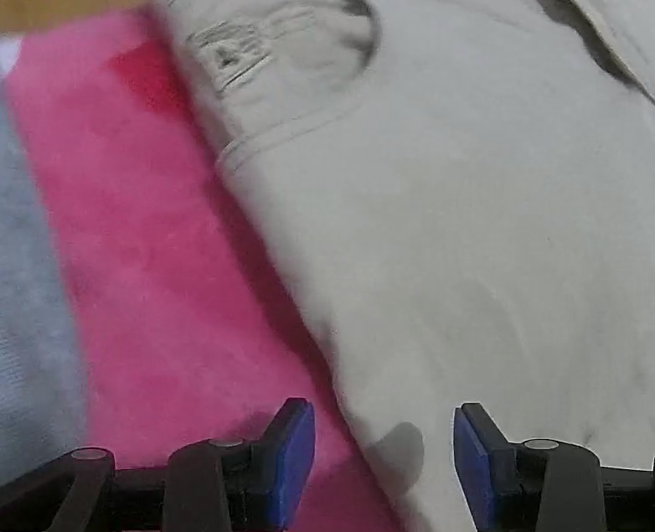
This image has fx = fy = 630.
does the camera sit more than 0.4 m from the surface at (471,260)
Nope.
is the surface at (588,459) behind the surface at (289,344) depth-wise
Nope.
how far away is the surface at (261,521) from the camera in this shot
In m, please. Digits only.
0.096
